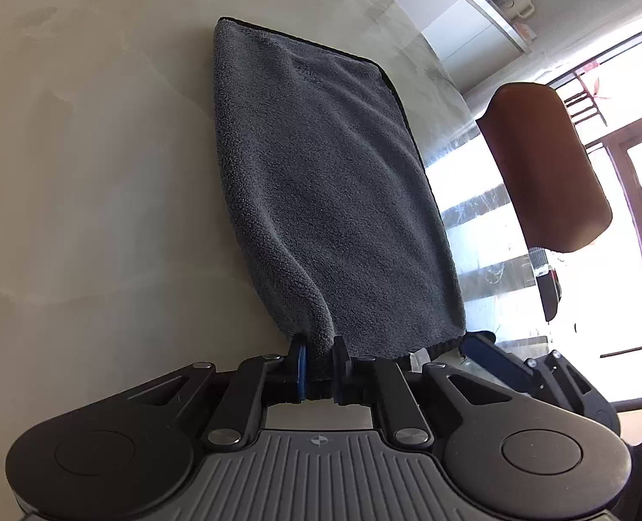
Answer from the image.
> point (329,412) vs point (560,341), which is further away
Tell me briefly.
Point (560,341) lies farther out.
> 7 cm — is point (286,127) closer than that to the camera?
Nope
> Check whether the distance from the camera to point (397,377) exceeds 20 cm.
Nope
